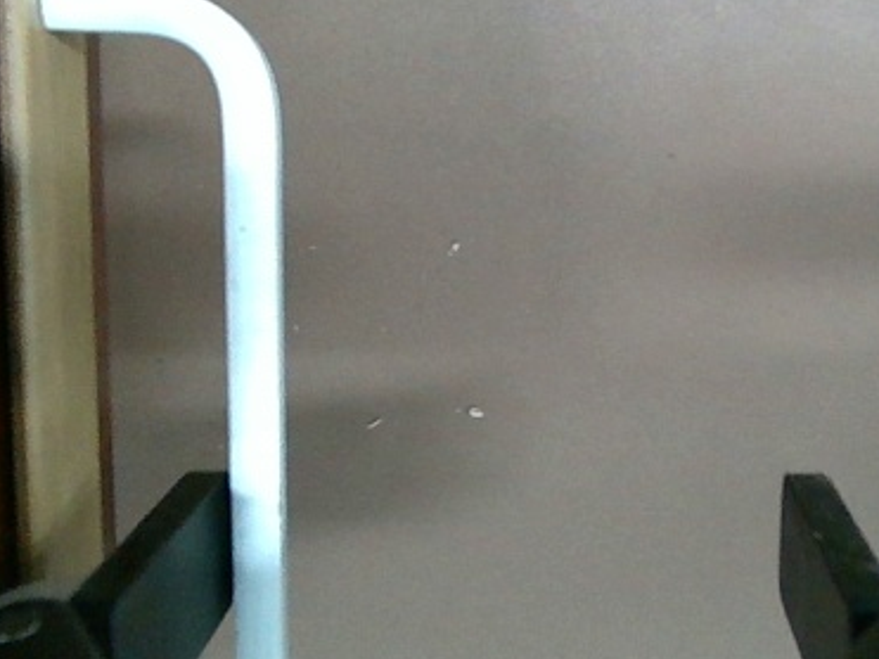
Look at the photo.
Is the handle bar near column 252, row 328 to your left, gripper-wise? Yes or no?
yes
